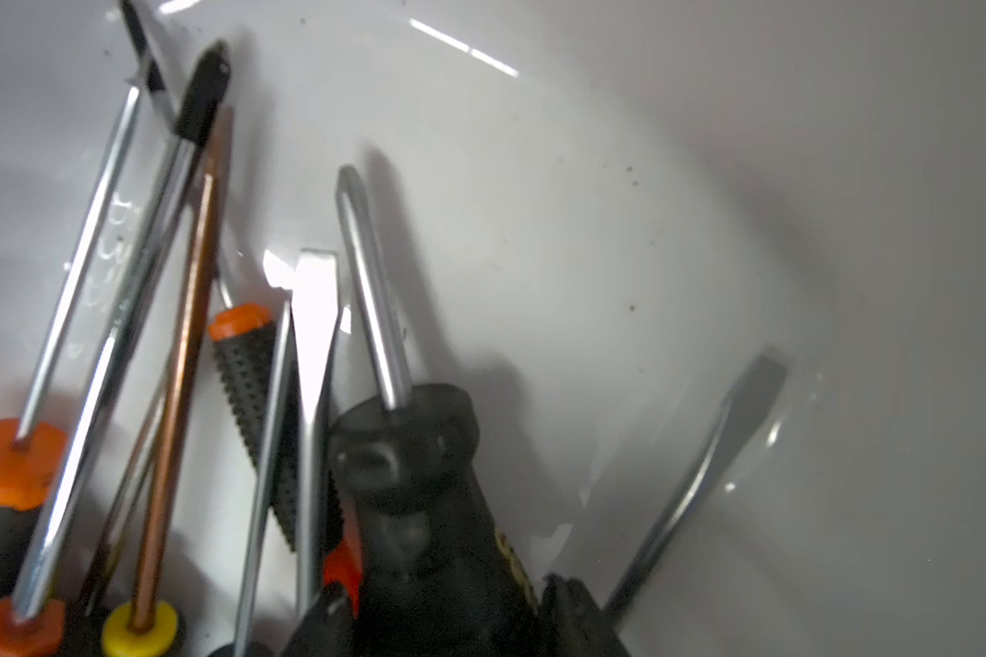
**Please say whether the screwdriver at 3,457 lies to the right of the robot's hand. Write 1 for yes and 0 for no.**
0

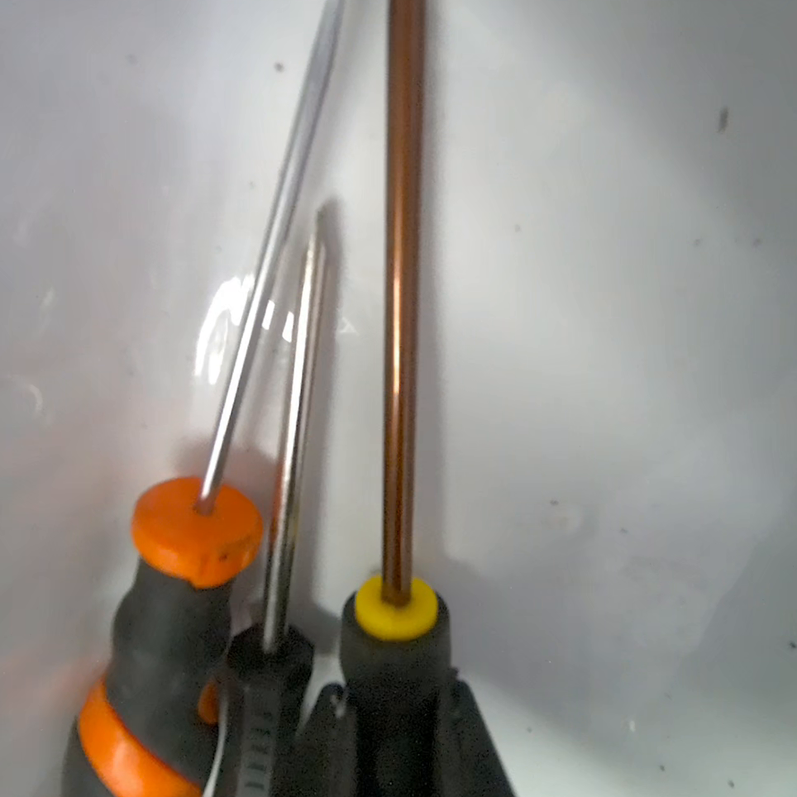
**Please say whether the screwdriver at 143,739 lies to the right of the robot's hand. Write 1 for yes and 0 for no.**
0

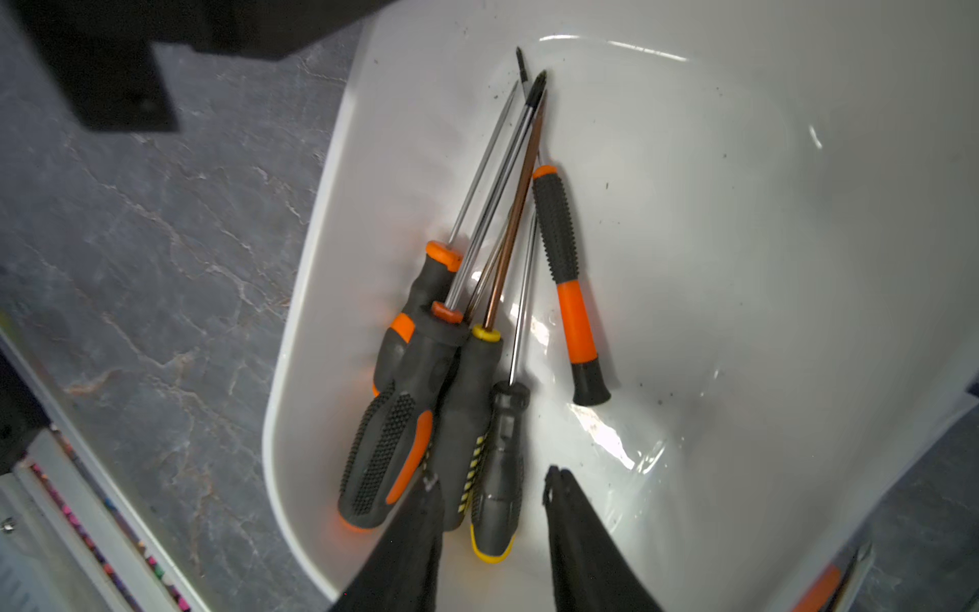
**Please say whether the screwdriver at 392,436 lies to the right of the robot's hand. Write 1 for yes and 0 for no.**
0

